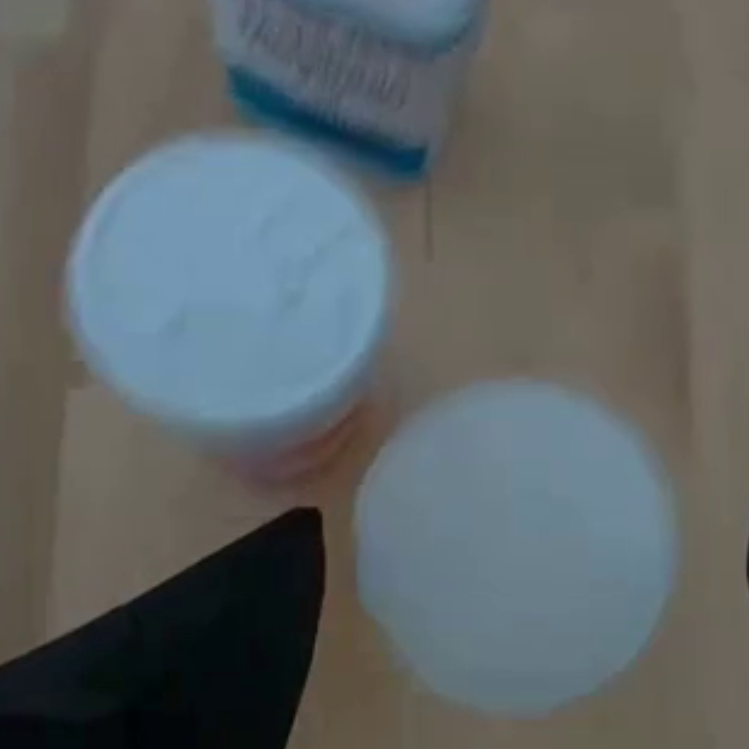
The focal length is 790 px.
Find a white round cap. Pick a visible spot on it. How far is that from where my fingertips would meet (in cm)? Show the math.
Where the fingertips would meet: at (550, 554), depth ~ 11.0 cm
White round cap: at (512, 507), depth ~ 10.7 cm
Ahead = object depth - fingertip depth = 10.7 - 11.0 = -0.3 cm
Right of the fingertips ~ -0.5 cm
Down from the fingertips ~ -0.7 cm
Total distance = sqrt(ahead**2 + right**2 + down**2) = sqrt((-0.3)**2 + (-0.5)**2 + (-0.7)**2) = 0.9 cm
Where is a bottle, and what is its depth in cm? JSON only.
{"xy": [345, 44], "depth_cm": 13.4}
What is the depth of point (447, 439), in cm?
10.8
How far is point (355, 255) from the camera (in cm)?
9.6
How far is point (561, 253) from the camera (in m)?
0.19
